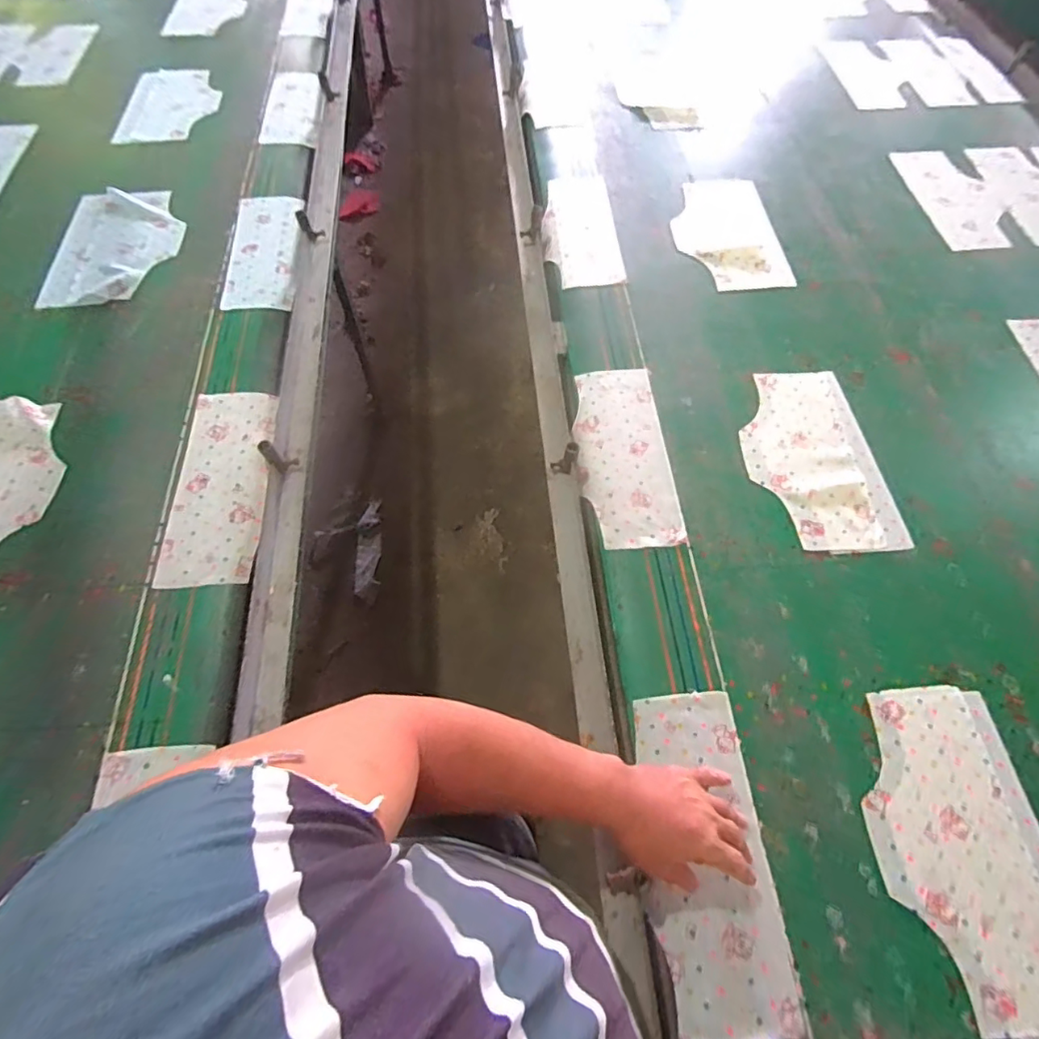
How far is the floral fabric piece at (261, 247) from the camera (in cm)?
101.4
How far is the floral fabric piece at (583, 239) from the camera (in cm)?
106.1
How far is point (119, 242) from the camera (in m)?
1.00
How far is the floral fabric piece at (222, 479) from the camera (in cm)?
75.8
